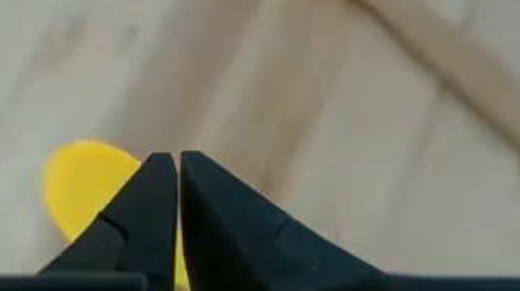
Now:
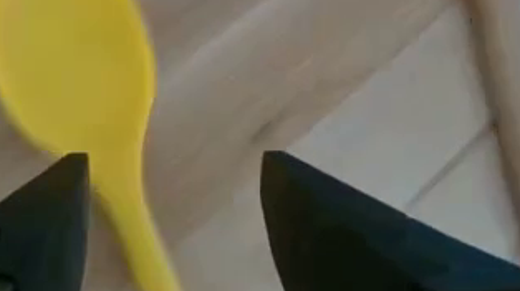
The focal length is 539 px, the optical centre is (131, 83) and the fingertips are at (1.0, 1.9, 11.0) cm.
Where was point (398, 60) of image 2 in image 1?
[343, 76]
